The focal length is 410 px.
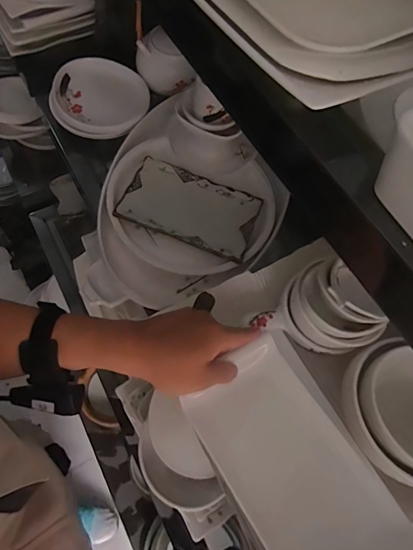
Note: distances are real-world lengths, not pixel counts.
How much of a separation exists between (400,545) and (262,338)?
0.701 ft

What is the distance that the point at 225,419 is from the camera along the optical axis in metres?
0.43

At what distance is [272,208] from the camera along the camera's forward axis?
2.144ft

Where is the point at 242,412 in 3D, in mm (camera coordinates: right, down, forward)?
(33, 139, 442)

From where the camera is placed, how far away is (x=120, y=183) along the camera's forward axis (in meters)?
0.62

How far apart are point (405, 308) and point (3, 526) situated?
0.62 metres

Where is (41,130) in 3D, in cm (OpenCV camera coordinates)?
(-43.9, -38.4, 101.0)

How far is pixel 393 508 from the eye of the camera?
0.42 metres

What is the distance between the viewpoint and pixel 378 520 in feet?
1.35

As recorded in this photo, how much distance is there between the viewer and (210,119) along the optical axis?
24.23 inches

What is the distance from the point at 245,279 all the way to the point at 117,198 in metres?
0.23

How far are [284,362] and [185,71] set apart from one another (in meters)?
0.54

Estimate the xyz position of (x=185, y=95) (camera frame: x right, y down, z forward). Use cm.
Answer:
(-3.7, -28.2, 62.0)

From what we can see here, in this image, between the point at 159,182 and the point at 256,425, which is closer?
the point at 256,425

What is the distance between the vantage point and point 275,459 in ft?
1.40

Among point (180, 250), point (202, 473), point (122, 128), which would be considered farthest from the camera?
point (202, 473)

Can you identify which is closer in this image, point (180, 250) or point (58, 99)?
point (180, 250)

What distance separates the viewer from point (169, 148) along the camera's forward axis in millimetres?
675

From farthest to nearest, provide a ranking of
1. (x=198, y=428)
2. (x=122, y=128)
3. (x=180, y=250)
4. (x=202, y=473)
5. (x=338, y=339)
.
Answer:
(x=202, y=473), (x=122, y=128), (x=180, y=250), (x=338, y=339), (x=198, y=428)

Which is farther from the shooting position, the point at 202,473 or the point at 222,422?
the point at 202,473

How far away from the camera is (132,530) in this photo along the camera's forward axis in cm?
223.3

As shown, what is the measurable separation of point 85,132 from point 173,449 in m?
0.57

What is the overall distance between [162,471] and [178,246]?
416 mm
